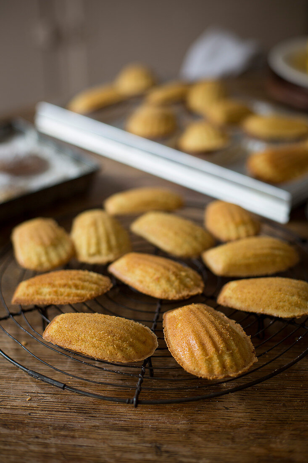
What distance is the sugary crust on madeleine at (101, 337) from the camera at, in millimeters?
approximately 433 millimeters

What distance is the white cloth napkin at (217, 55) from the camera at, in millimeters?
approximately 878 millimeters

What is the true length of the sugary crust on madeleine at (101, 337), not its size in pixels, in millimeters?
approximately 75 millimeters

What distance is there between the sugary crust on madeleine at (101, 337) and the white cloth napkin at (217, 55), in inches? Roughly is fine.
approximately 22 inches

